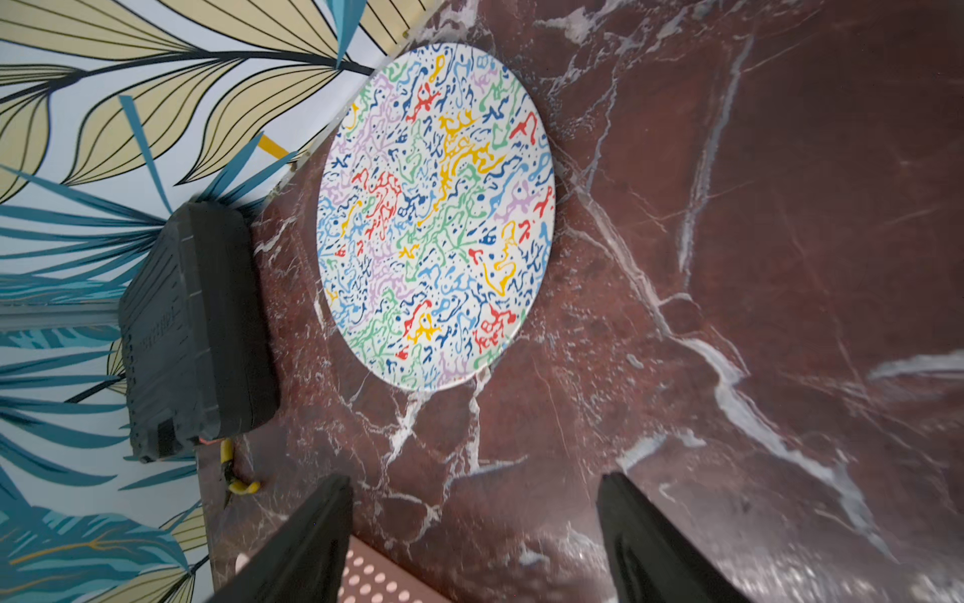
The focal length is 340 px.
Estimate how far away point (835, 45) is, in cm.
15.3
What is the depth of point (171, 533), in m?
0.613
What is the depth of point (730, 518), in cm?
17.8
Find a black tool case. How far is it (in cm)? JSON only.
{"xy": [202, 388], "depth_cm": 38.2}
